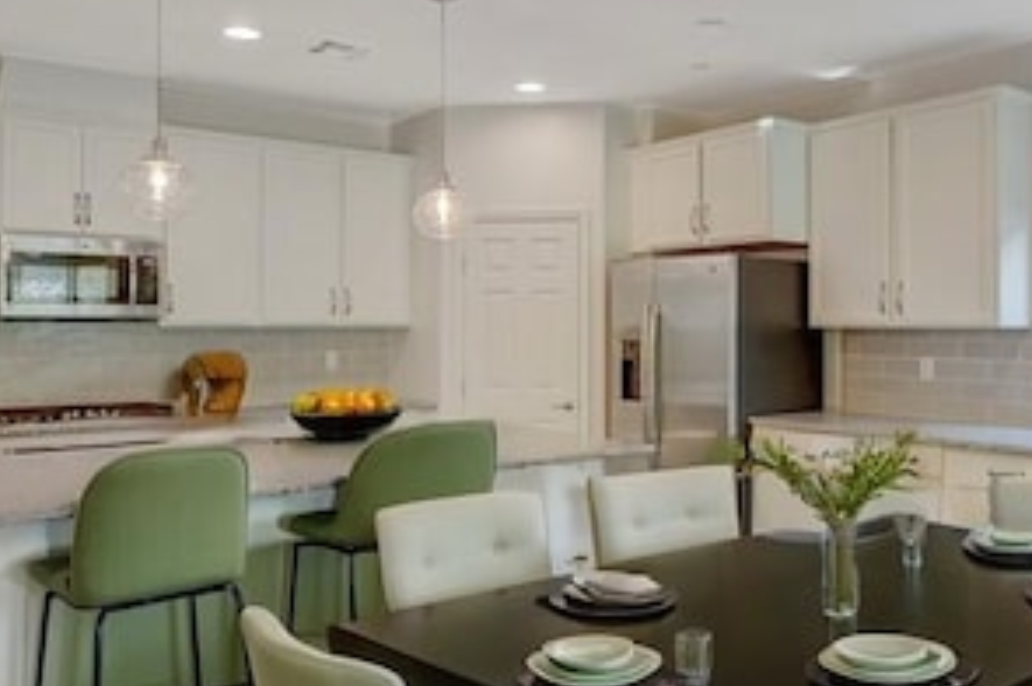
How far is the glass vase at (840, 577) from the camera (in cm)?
213.3
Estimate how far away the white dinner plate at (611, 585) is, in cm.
227.9
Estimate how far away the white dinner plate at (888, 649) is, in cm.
181.2
